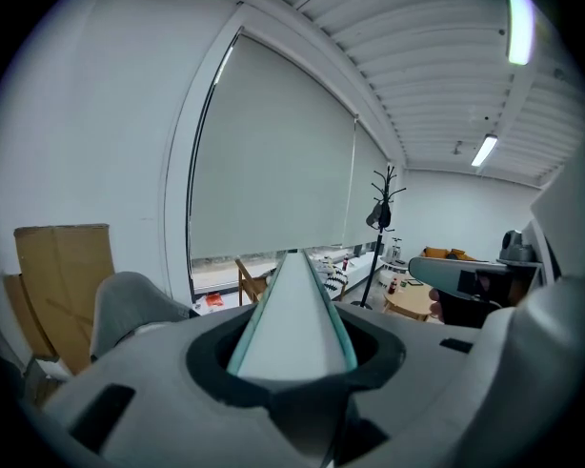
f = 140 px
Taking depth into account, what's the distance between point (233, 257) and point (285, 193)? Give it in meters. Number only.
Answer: 0.679
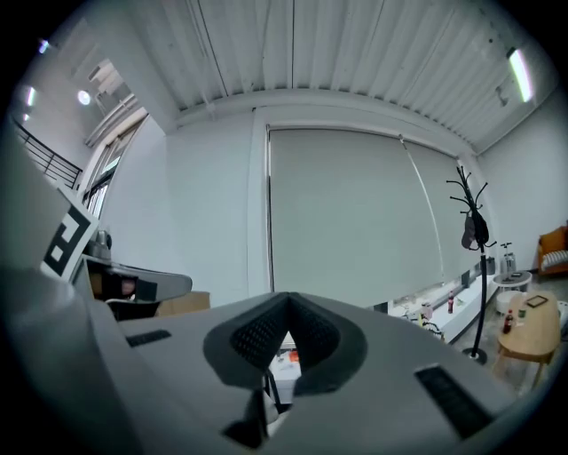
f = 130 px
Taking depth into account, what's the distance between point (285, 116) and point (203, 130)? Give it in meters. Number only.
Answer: 0.900
